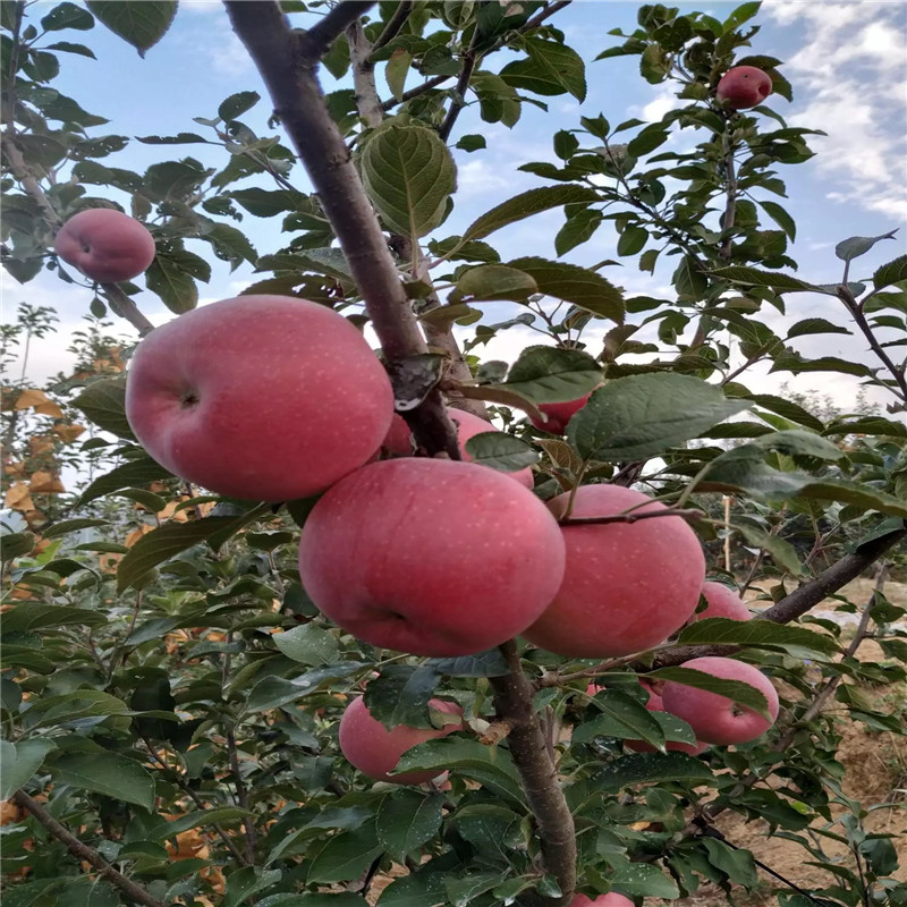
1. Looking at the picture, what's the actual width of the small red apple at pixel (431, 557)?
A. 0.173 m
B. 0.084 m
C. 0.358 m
B.
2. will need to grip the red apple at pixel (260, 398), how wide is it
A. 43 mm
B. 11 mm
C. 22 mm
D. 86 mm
D.
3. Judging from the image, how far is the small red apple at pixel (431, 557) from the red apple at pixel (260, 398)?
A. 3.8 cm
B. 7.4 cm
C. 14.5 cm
B.
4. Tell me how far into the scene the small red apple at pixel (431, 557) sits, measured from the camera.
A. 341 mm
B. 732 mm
A.
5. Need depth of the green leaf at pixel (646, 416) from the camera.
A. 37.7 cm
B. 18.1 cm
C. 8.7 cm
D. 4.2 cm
A.
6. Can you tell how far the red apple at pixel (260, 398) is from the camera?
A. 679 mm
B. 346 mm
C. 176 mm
B.
